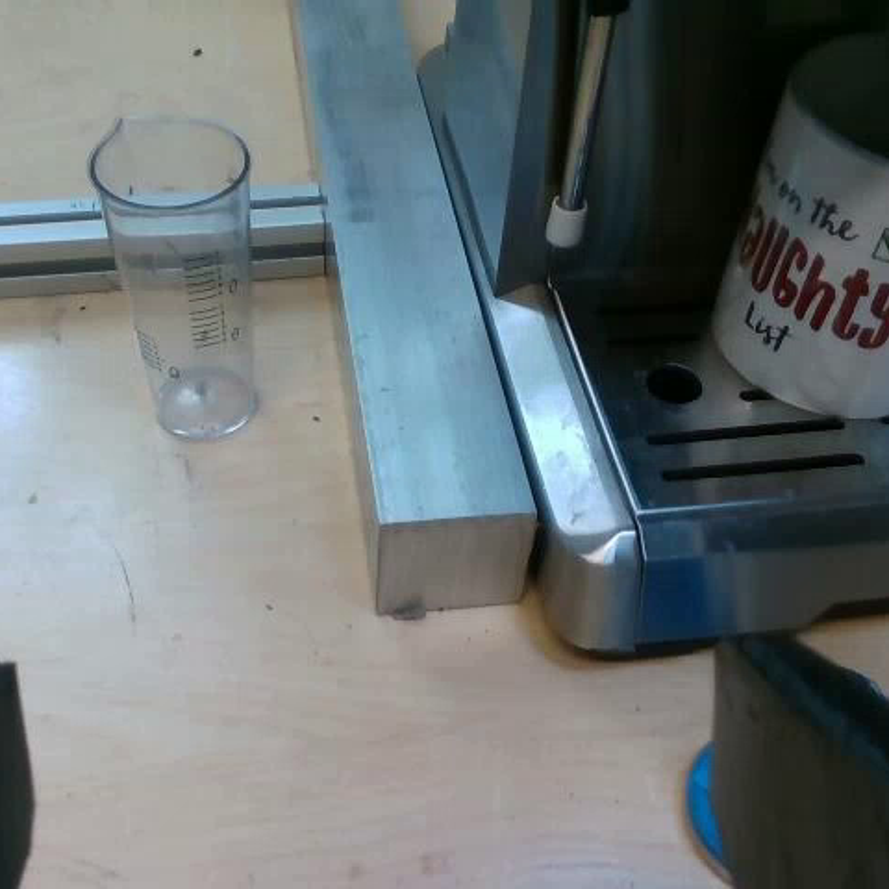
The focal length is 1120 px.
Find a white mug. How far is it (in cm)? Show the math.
Pixel: (821, 319)
Edge pixels: (821, 49), (821, 412)
Apparent size = 412 - 49 = 363 px
Real size ≈ 11.1 cm
Depth = focal length · real size / apparent size = 1120 · 11.1 / 363 = 34.2 cm
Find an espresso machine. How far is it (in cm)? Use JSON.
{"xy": [536, 204], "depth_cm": 38.7}
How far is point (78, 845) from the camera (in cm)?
33.1
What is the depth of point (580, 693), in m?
0.36
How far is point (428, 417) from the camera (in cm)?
37.5
